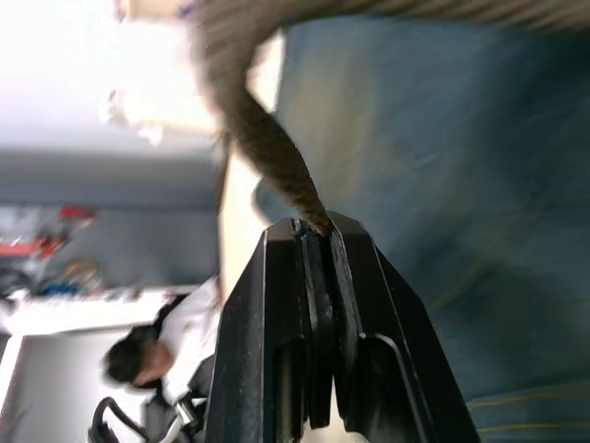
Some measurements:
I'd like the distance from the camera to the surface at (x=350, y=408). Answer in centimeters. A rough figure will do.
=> 6 centimeters
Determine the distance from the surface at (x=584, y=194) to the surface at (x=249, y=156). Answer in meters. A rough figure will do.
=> 0.09 meters
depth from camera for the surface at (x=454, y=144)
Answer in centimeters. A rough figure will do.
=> 13 centimeters
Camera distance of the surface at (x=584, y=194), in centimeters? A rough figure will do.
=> 9 centimeters
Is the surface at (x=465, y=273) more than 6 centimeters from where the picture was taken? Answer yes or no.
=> yes
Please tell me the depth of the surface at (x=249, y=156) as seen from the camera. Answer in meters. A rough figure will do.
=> 0.07 meters
